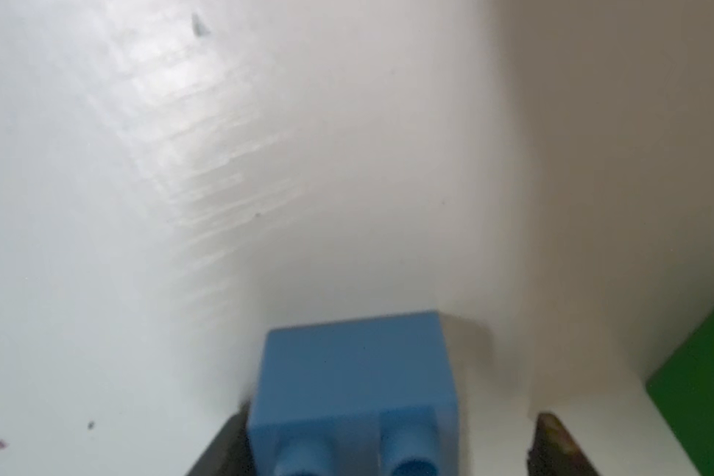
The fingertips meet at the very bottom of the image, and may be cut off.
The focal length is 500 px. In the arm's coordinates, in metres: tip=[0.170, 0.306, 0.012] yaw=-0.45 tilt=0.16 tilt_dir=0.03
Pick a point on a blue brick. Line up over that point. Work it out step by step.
Blue brick: at (357, 368)
Where the gripper would land: (392, 451)
Error right in the image ≈ -0.006 m
Error up in the image ≈ 0.025 m
Image right, in the arm's axes = (cos(yaw), sin(yaw)) = (cos(-0.45), sin(-0.45)) = (0.900, -0.435)
Image up, in the arm's axes = (-sin(yaw), cos(yaw)) = (0.435, 0.900)
Move = error right × image right + error up × image up = -0.006 × (0.900, -0.435) + 0.025 × (0.435, 0.900) = (0.005, 0.025) m
Target = tip + move = (0.170, 0.306) + (0.005, 0.025) = (0.175, 0.331) m
Distance to move = √(0.005² + 0.025²) = 0.025 m
Lined up before the move (within 0.02 m)? 0.025 ≥ 0.02, so no
